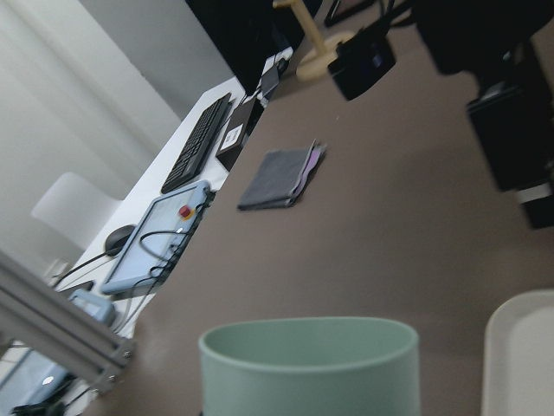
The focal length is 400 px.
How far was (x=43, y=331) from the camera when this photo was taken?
493mm

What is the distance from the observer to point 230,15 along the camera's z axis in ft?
3.352

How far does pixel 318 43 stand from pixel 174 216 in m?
0.517

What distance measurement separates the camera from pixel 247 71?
107.6 centimetres

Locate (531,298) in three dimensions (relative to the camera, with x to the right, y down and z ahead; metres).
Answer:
(0.203, 0.070, 0.321)

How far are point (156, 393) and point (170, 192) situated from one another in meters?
0.683

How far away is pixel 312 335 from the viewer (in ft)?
0.580

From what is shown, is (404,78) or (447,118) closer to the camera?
(447,118)

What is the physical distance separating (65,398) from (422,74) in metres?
0.829

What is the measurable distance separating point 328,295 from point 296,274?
6.2 centimetres

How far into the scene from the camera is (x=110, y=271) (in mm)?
887

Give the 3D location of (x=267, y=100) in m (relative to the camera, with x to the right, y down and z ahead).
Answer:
(-0.026, -0.298, 1.098)

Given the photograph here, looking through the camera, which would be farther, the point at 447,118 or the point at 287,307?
the point at 447,118

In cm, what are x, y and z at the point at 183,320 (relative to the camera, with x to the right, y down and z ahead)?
(-12.2, 14.3, 52.5)

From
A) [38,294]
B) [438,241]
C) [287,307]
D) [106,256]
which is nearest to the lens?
[438,241]

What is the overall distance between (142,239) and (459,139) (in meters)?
0.702

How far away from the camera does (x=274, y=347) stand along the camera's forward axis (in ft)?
0.578

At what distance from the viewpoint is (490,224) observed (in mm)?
400

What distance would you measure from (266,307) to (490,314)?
23.4cm

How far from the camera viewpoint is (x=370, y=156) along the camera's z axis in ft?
1.968

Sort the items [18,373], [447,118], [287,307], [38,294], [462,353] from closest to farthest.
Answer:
[462,353], [287,307], [38,294], [447,118], [18,373]

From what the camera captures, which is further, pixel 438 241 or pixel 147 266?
pixel 147 266

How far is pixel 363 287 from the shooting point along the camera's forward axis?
418mm
